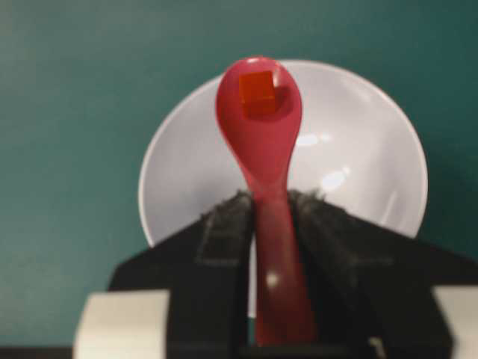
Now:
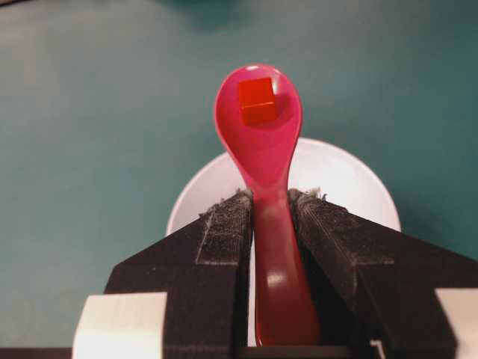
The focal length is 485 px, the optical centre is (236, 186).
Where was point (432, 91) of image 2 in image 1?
[449, 15]
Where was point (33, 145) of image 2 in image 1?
out of view
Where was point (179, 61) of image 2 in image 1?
out of view
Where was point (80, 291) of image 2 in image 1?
[46, 254]
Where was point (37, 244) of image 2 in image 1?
out of view
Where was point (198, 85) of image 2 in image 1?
[179, 19]
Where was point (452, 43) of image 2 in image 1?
out of view
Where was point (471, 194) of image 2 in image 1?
out of view
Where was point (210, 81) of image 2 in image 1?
[193, 14]
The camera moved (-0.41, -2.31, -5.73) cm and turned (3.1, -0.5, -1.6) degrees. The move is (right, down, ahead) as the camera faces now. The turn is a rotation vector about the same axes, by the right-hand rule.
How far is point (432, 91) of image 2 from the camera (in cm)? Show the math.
In image 1: (449, 15)
Lens distortion: small
Without the rotation = (449, 15) rotated by (-3.1, 0.5, 1.6) degrees = (455, 49)
Disparity in y = 49 - 91 = -42 px
Pixels from centre = 49 - 186 = -137 px
Depth = (focal length * move down - pixels from centre * move ahead) / disparity = (485 * (-2.31) - (-137) * (-5.73)) / (-42) = (-1120.35 - 785.01) / (-42) = -1905.36 / (-42) = 45.4 cm
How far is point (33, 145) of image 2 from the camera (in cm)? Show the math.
In image 1: out of view, so can't triangulate
Depth by eye ≈ 48.4 cm
